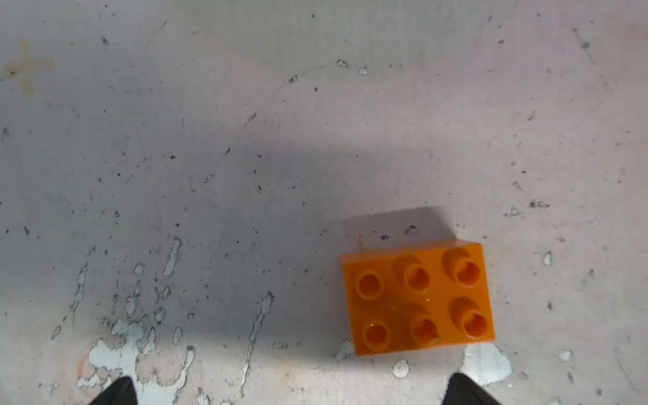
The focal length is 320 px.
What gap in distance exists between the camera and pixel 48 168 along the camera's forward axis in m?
0.13

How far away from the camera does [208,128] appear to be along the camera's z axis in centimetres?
13.1

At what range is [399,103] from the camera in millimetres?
132

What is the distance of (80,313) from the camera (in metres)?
0.13

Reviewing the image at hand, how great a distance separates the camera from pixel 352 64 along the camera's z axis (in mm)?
132

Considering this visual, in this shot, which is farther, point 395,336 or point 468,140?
point 468,140

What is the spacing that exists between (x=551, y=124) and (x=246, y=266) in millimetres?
133

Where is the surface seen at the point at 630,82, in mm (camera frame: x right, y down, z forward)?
(115, -43, 134)

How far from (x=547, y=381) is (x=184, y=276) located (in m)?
0.15

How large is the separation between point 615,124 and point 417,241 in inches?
3.34

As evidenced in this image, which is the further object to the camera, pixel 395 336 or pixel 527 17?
pixel 527 17

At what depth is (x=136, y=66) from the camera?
131 mm

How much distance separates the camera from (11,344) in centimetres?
13.0

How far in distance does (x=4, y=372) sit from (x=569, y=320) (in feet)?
0.80

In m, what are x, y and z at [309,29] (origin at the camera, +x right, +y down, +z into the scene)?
(-0.007, -0.068, 0.132)

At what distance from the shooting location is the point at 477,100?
133mm

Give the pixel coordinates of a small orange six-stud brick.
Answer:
(418, 298)
